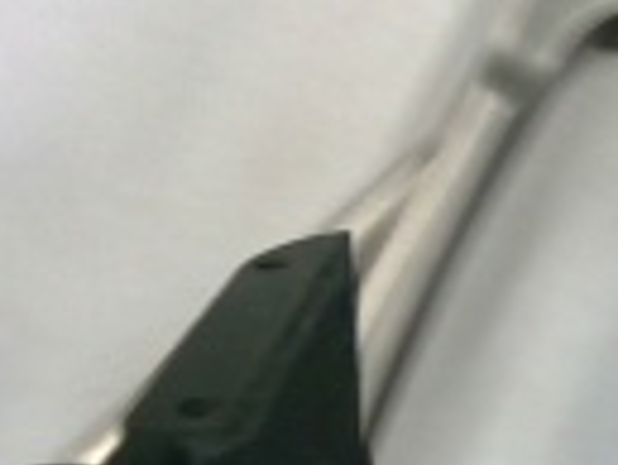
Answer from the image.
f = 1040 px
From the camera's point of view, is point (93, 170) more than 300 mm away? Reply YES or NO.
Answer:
NO
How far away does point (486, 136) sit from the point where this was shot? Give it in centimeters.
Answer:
19.1 cm or so.
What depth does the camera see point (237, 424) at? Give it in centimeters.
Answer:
7.3 cm.
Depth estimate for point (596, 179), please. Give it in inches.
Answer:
Depth: 7.9 in.
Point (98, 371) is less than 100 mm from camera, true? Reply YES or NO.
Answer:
NO
